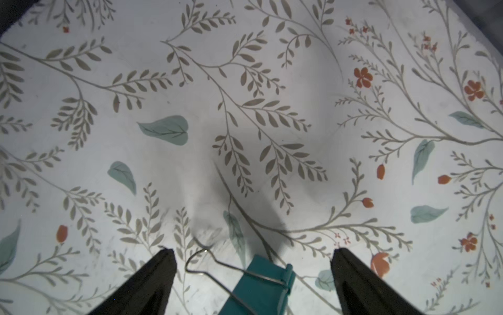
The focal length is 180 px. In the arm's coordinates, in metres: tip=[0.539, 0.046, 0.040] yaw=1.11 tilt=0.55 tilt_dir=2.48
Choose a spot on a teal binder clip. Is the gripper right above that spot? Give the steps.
Teal binder clip: pixel (259, 295)
Going straight down, the gripper lands at: (247, 239)
Error right in the picture ≈ 0.004 m
Error up in the picture ≈ -0.016 m
Picture right, in the arm's axes = (cos(yaw), sin(yaw)) = (cos(1.11), sin(1.11)) = (0.445, 0.896)
Picture up, in the arm's axes = (-sin(yaw), cos(yaw)) = (-0.896, 0.445)
Move = error right × picture right + error up × picture up = 0.004 × (0.445, 0.896) + (-0.016) × (-0.896, 0.445) = (0.016, -0.004) m
Goal = tip + move = (0.539, 0.046) + (0.016, -0.004) = (0.555, 0.042) m
Distance to move = √(0.016² + (-0.004)²) = 0.016 m
Lined up (within 0.02 m)? 0.016 < 0.02, so yes
